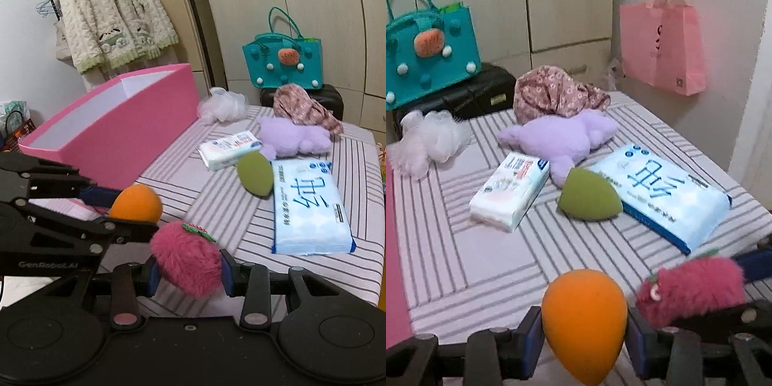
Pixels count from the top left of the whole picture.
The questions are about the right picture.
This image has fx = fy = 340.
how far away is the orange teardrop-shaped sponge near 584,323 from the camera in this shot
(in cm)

Maybe 12.6 centimeters.

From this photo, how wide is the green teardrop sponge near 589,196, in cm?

Around 5.0 centimeters across.

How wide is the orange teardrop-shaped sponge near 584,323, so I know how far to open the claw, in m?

0.034 meters wide.

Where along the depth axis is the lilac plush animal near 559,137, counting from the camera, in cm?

30.9 centimeters from the camera.

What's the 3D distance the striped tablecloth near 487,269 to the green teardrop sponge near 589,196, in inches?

My estimate is 3.7 inches.

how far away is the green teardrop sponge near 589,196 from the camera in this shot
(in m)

Approximately 0.261 meters.

